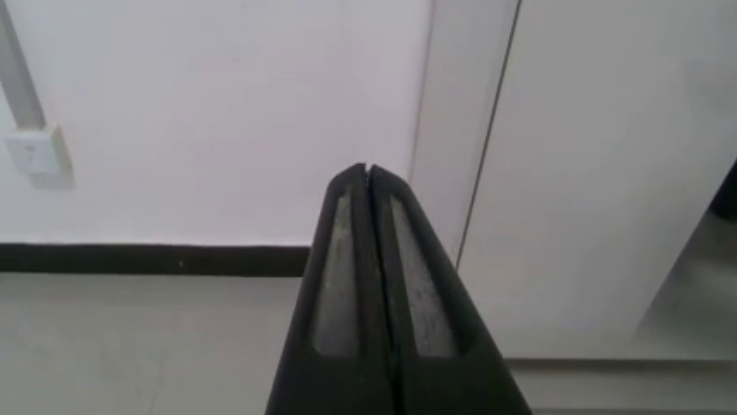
1. Is the spot at (617,138) more in the foreground than the spot at (710,264)? Yes or no?
Yes.
2. dist the spot at (519,322) to the spot at (367,52)?
35.8 cm.
3. Can you tell how far the spot at (222,255) is from the camera?
83.7 cm.
4. I want to know how far the spot at (658,405) is from the camera.
79.0 cm.
